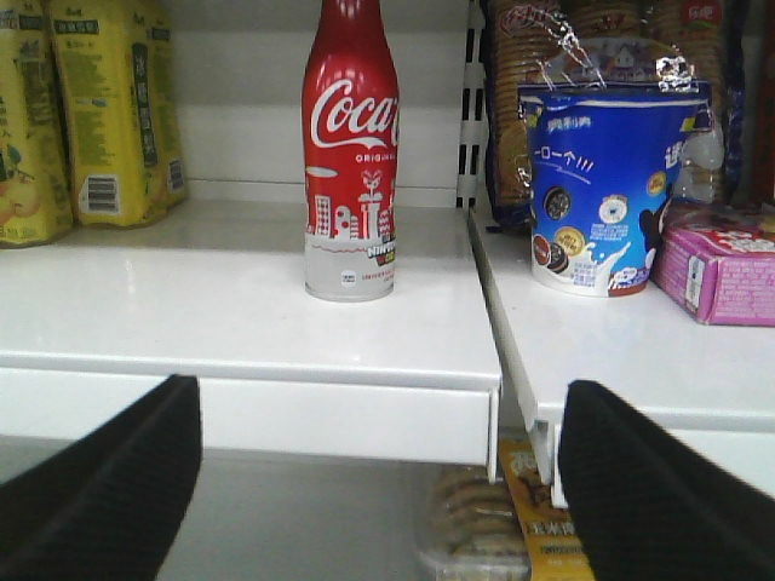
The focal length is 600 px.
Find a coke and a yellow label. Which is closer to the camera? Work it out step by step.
Coke: pixel (351, 84), depth ≈ 29.4 cm
Yellow label: pixel (558, 559), depth ≈ 42.4 cm
Depths: 29.4 < 42.4
Closer to the camera: coke
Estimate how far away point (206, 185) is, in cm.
58.5
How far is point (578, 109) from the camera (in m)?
0.304
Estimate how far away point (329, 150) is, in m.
0.305
